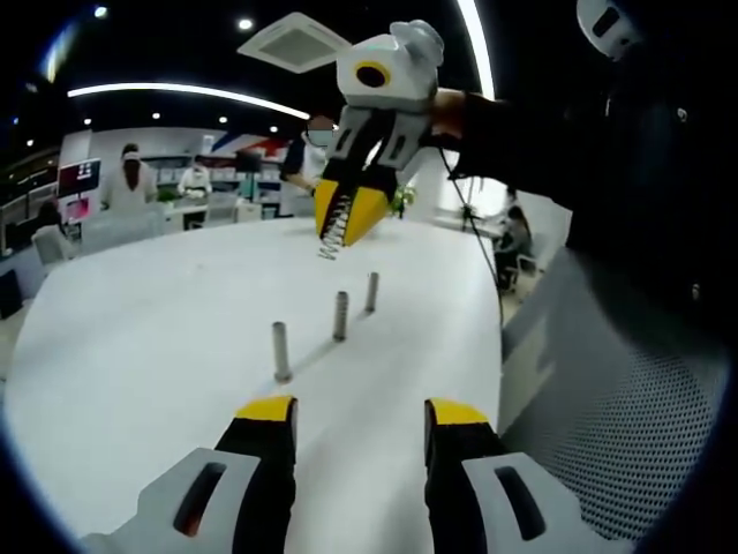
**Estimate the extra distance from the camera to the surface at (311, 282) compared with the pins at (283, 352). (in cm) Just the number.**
27.2

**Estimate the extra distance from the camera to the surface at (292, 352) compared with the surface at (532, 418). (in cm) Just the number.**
8.3

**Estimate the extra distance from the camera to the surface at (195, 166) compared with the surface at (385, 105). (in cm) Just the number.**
285.8

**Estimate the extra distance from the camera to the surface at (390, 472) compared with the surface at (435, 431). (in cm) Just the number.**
5.7

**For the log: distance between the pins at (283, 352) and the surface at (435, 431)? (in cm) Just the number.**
15.0

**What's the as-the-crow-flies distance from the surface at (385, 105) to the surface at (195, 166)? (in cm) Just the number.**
451.1

